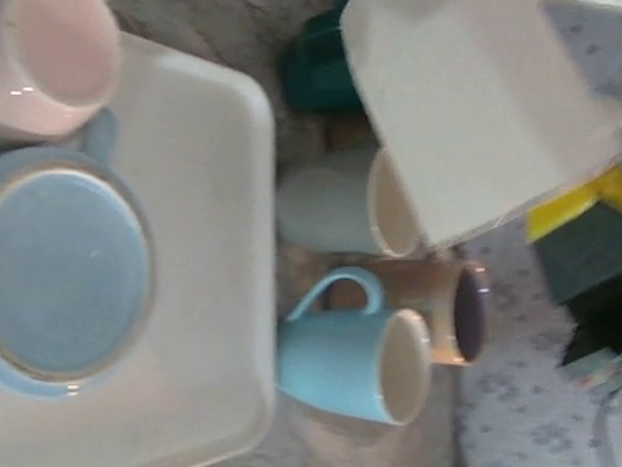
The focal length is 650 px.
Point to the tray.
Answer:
[212,214]

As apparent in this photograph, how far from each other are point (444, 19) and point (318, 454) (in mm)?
411

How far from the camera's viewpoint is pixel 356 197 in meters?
0.442

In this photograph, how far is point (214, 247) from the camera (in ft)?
1.485

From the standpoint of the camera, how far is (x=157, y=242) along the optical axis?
41.0 cm

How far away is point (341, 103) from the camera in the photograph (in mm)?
501

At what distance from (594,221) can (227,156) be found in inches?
10.29

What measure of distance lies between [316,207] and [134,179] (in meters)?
0.132

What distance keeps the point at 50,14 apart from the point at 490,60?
0.162 m

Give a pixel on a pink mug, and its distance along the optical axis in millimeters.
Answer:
[4, 57], 225 millimeters

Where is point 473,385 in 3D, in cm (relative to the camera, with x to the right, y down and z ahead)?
(21.4, 20.0, 85.8)

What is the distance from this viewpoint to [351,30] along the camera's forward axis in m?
0.273

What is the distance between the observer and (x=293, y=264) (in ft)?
1.751

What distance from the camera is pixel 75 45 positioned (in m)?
0.246

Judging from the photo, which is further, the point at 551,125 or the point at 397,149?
the point at 397,149

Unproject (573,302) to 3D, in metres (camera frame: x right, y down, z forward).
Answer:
(0.120, 0.032, 0.303)

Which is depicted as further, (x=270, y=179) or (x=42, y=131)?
(x=270, y=179)

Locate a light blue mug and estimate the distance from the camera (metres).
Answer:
(37, 272), 0.248 metres

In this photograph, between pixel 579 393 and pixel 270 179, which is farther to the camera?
pixel 579 393

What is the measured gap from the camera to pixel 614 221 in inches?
11.12
